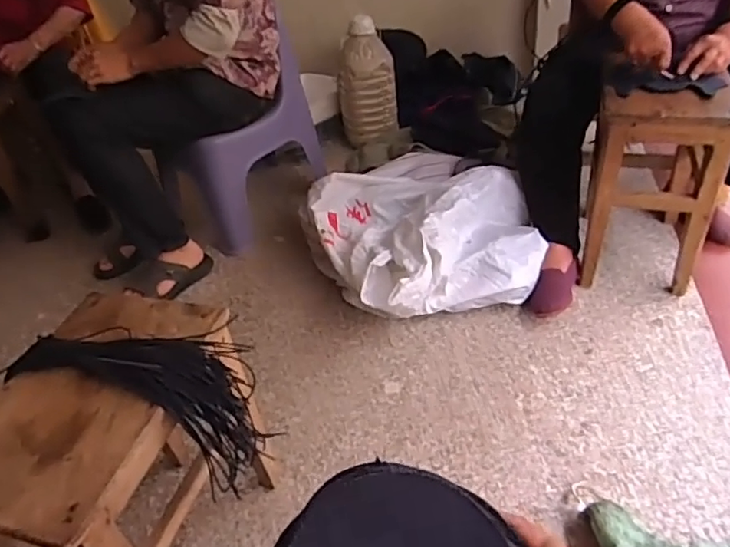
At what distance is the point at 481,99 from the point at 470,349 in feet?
3.667

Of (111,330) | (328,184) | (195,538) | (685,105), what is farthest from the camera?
(328,184)

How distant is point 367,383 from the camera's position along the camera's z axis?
3.852 feet

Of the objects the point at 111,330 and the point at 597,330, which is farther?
the point at 597,330

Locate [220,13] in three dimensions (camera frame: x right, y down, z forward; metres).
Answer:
(-0.301, -0.541, 1.176)

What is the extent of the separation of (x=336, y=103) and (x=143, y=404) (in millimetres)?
1492

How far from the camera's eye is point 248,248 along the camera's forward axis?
1547mm

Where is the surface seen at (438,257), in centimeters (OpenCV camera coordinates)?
(15.1, -3.4, 119.1)

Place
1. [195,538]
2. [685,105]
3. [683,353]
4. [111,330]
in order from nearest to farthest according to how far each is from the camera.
[111,330], [195,538], [685,105], [683,353]

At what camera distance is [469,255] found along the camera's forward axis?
126.3 centimetres

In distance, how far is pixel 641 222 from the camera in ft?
5.020

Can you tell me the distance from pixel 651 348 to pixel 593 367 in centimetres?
13.8

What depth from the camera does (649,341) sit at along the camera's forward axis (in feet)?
3.962

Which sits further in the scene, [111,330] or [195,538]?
[195,538]

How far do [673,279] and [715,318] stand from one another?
0.494 ft

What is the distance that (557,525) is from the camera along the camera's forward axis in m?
0.922

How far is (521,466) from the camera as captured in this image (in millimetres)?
1003

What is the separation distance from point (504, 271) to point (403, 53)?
50.08 inches

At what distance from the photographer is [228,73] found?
1.355 meters

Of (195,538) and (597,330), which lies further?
(597,330)

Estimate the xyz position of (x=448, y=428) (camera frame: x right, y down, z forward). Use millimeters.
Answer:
(153, 286, 1071)

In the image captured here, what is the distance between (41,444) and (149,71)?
938mm

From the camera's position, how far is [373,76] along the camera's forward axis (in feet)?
5.949
